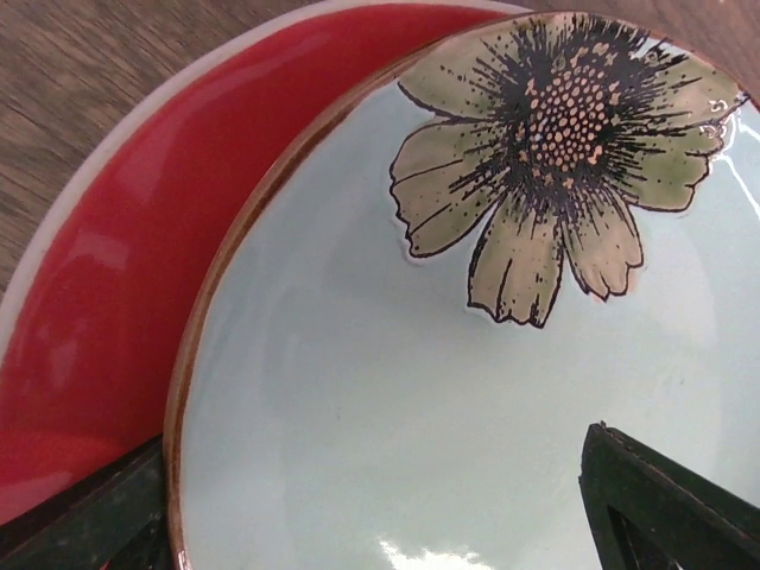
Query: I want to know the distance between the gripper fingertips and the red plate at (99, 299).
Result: approximately 6.2 centimetres
